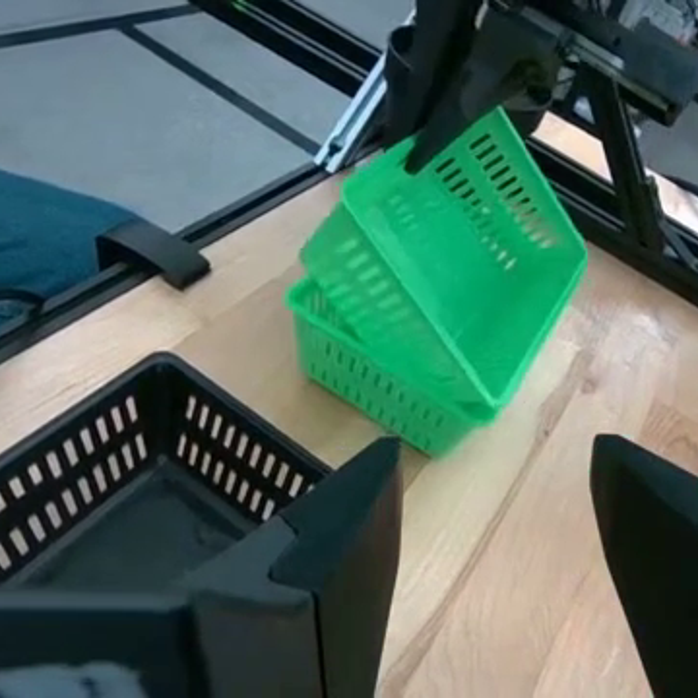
Could you tell me how far to the left or right the black basket at pixel column 146, row 514 is from the fingers? Roughly is fine. Tell me briefly.
Answer:
Should be 5 inches left.
Would moving the gripper 5 inches in its pointing direction leave it still before the green basket at pixel column 443, row 254? Yes or no?
Answer:
yes
From the tips of the fingers, how far forward along the approach axis is the black basket at pixel column 146, row 514? Roughly is fine. Tell me briefly.
Answer:
About 5 inches along the axis.
